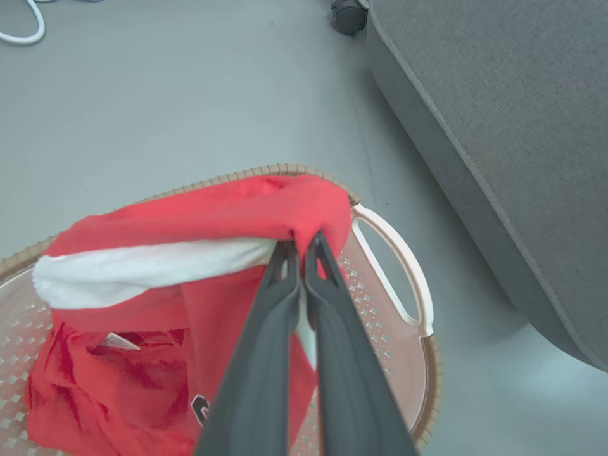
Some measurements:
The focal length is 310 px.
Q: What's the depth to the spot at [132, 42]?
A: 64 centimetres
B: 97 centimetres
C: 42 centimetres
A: C
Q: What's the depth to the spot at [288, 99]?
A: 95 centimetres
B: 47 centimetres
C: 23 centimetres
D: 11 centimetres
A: B
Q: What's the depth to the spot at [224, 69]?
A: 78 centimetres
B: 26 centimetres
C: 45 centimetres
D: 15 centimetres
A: C
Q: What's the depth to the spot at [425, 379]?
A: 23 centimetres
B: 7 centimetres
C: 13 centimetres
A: A
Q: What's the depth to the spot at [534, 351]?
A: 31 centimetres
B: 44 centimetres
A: B
